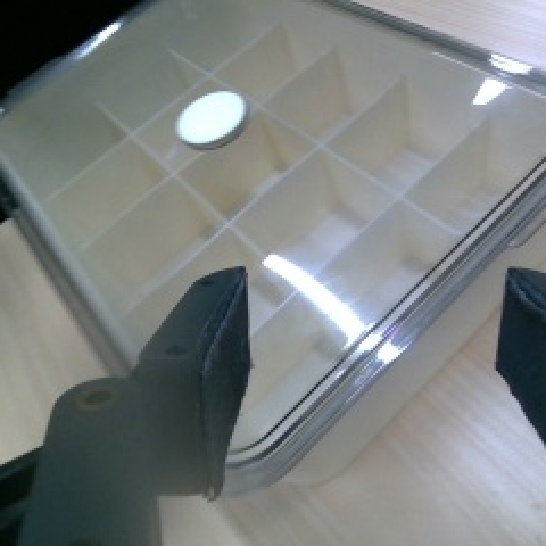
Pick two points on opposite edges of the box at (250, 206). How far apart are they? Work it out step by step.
True size ≈ 20.9 cm
Edge pixels: (98, 353), (431, 33)
Apparent size = √((431 - 98)² + (353 - 33)²) = 462 px
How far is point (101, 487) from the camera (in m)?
0.053
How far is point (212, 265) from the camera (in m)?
0.247
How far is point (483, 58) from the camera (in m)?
0.223
